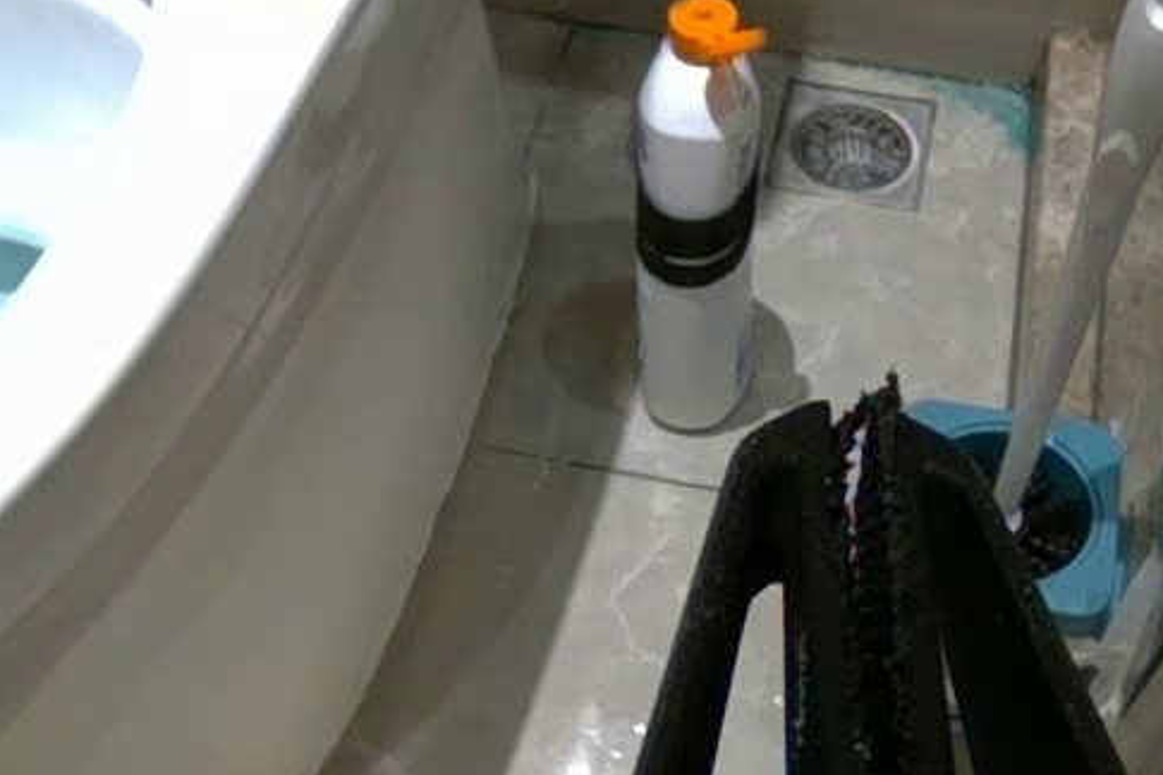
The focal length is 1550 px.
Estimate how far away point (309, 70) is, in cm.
46.4
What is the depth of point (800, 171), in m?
0.955
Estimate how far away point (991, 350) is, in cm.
89.3
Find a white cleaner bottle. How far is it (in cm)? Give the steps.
Location: (695, 221)
Endpoints: (635, 208), (757, 218)
Size in pixels = sqrt((757 - 635)**2 + (218 - 208)**2) = 122 px
True size ~ 5.9 cm
Depth = focal length * true size / size in pixels = 1550 * 5.9 / 122 = 75.0 cm
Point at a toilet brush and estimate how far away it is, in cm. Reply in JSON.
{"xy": [1130, 151], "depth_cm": 47.6}
